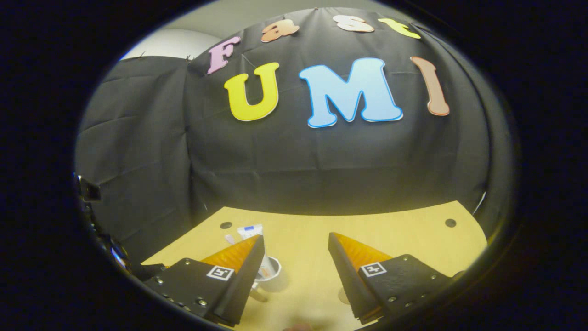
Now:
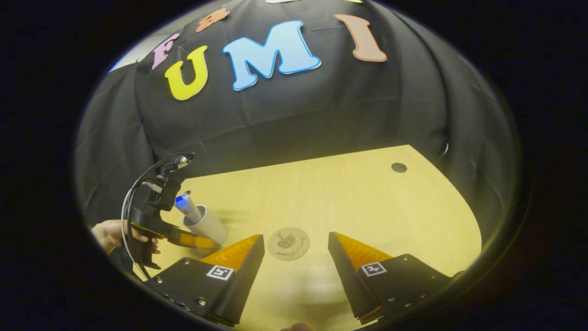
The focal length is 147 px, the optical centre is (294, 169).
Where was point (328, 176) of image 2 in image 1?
[396, 233]
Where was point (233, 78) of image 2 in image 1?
[309, 112]
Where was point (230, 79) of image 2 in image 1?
[306, 112]
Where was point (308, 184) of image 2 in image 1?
[379, 241]
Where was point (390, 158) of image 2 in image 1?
[444, 214]
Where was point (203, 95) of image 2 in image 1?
[268, 122]
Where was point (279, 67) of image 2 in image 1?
[362, 112]
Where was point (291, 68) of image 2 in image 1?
[374, 115]
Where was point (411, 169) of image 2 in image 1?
[459, 224]
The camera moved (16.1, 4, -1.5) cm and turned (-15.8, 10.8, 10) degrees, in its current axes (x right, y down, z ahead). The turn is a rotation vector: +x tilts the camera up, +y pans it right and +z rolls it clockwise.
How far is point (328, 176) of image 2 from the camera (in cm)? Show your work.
Match in image 1: (396, 233)
Lens distortion: too large to triangulate
Depth ≈ 43.8 cm
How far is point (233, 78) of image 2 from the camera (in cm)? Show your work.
Match in image 1: (309, 112)
Lens distortion: too large to triangulate
Depth ≈ 46.4 cm
